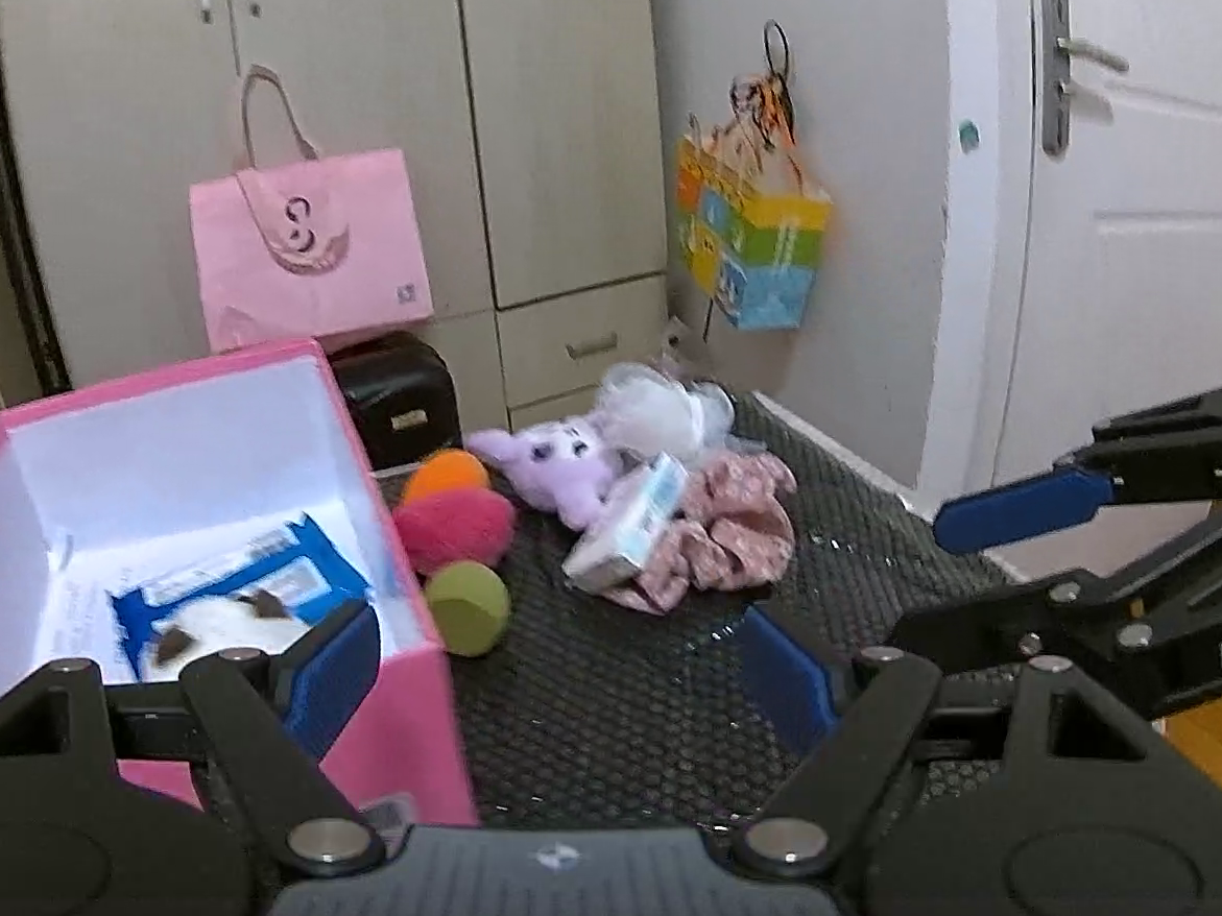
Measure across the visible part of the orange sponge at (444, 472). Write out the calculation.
Physical span ≈ 4.3 cm
Edges: (409, 479), (483, 466)
Span in the image = sqrt((483 - 409)^2 + (479 - 466)^2) = 75 px
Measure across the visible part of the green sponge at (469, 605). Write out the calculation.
Physical span ≈ 4.3 cm
Edges: (453, 563), (488, 651)
Span in the image = sqrt((488 - 453)^2 + (651 - 563)^2) = 95 px
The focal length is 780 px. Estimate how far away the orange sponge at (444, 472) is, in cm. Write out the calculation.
Distance = focal length * physical span / span in the image = 780 * 4.3 / 75 = 44.7 cm
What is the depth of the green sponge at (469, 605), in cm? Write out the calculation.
Distance = focal length * physical span / span in the image = 780 * 4.3 / 95 = 35.3 cm
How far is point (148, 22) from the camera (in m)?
0.876
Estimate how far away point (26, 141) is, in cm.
85.9
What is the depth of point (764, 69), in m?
1.013
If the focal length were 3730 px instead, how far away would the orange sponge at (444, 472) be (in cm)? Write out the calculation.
Distance = focal length * physical span / span in the image = 3730 * 4.3 / 75 = 213.9 cm
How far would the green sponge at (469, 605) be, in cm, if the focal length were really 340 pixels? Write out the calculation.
Distance = focal length * physical span / span in the image = 340 * 4.3 / 95 = 15.4 cm
